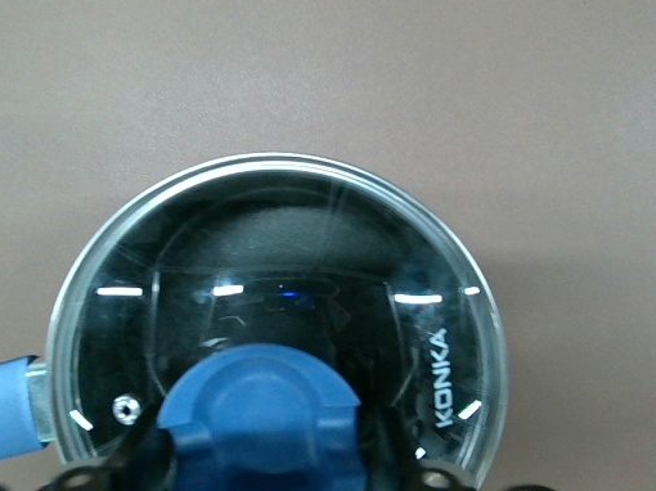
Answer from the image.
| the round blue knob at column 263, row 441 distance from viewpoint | 14.3 centimeters |
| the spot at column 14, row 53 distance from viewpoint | 25.1 centimeters |
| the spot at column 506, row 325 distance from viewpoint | 27.9 centimeters |
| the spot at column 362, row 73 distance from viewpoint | 26.2 centimeters |
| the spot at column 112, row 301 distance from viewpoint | 19.0 centimeters |
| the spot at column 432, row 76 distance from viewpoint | 26.5 centimeters |
